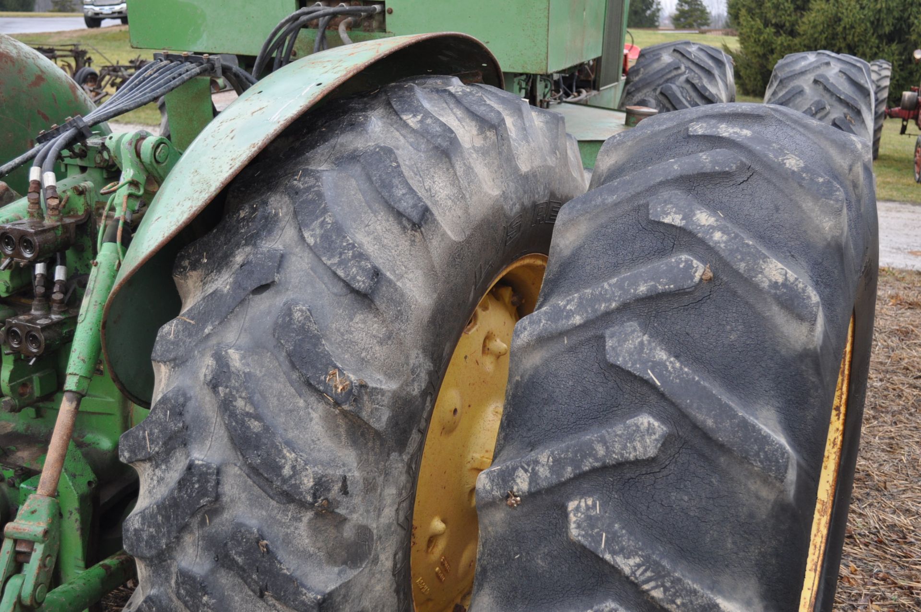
Query: How far away from the viewer does the green fender at (232,155) sit? No need to be exact. Answer in a sentence.
Result: The camera sees the green fender at (232,155) at a depth of 246 cm.
Query: Which is closer to the camera if you compare the spot at (131,316) and the spot at (689,399)? Answer in a sentence.
Result: In this photo, of the spot at (131,316) and the spot at (689,399), the one closer to the camera is the spot at (689,399).
Query: The rusty pipe — depth? No need to be exact. Answer in a sentence.
Result: The rusty pipe sits 257 cm from the camera.
Query: Tell me how far into the scene the spot at (177,451) sits, measured from the camera. No need to be exact. Answer in a sentence.
Result: Along the camera's viewing axis, the spot at (177,451) is 238 cm out.
Query: Roughly how far is the rusty pipe at (59,443) from the green fender at (232,155) in the actual scene? No need to be exact. Answer in a sentence.
Result: The direct distance between the rusty pipe at (59,443) and the green fender at (232,155) works out to 69 cm.
Query: The spot at (371,24) is how far from the camera? No need to be exact. Answer in a sentence.
Result: The camera is separated from the spot at (371,24) by 377 cm.
Query: Compute the norm of the vector from the spot at (131,316) to the spot at (689,399). No need to be exact. Reply in plain English.
Result: Straight-line distance, the spot at (131,316) to the spot at (689,399): 119 cm.
